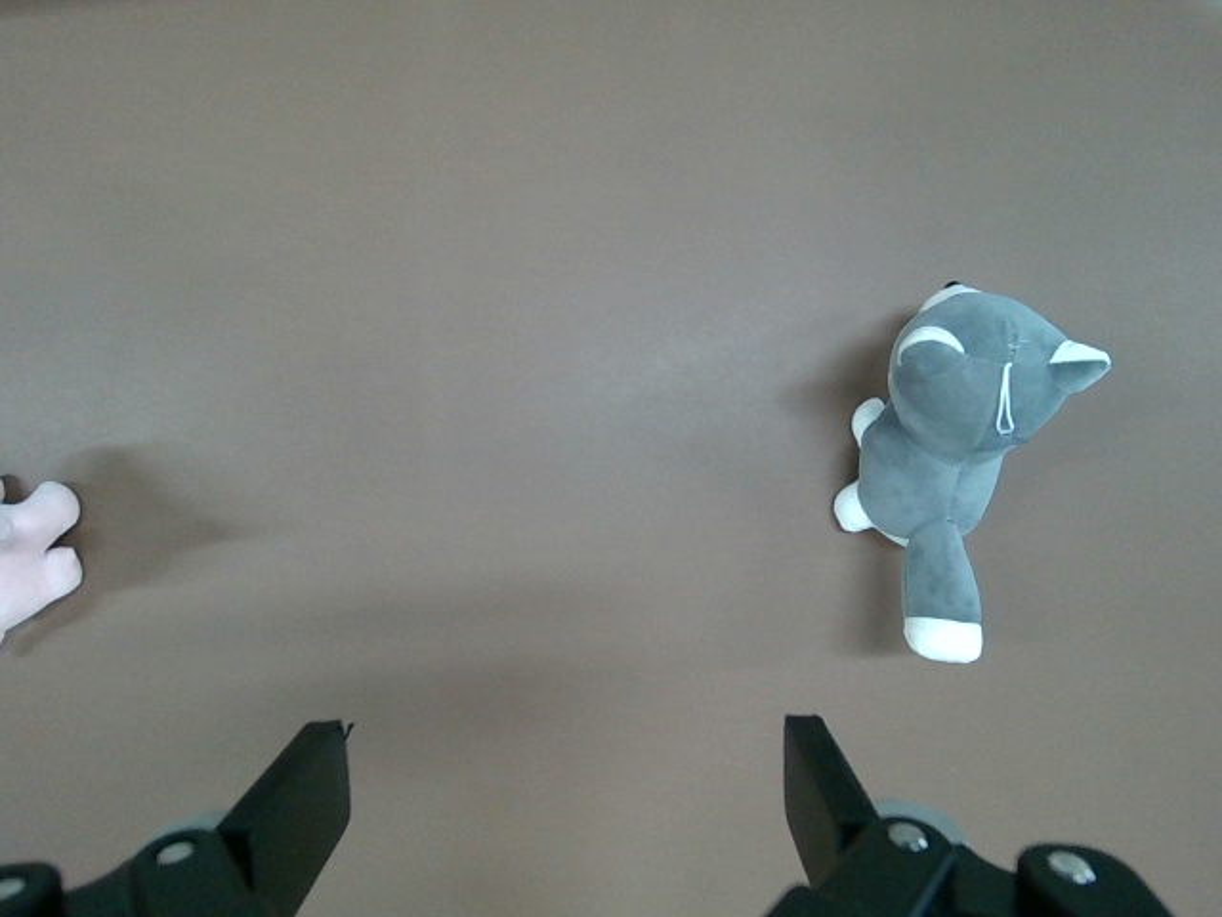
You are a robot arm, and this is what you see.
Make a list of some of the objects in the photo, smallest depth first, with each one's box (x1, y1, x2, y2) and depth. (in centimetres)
- gray plush toy: [834, 283, 1111, 663], 47.9 cm
- pink plush toy: [0, 481, 82, 642], 56.6 cm

